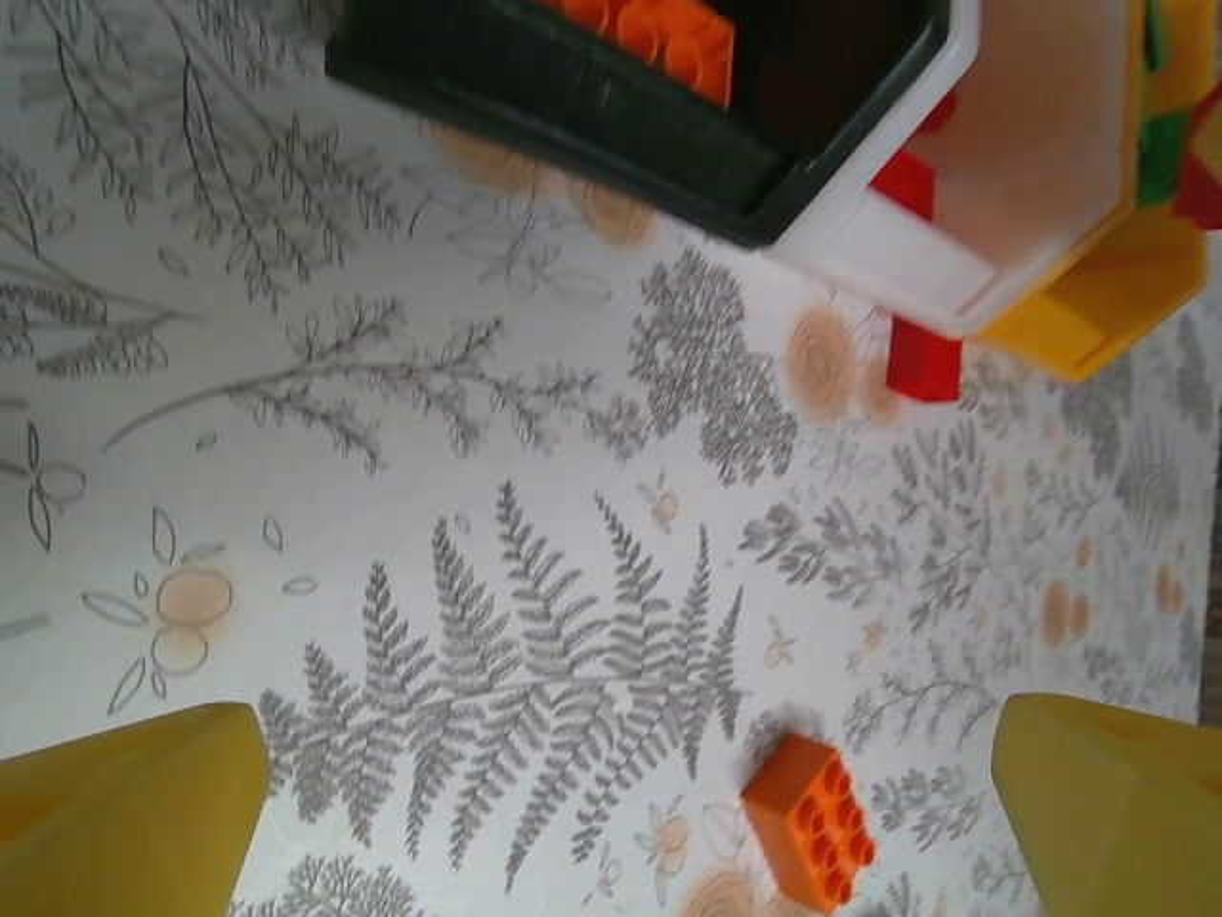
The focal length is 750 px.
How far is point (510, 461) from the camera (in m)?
0.186
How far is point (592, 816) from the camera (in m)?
0.204
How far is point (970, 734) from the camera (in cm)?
35.3
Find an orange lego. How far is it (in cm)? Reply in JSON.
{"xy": [808, 820], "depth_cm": 23.2}
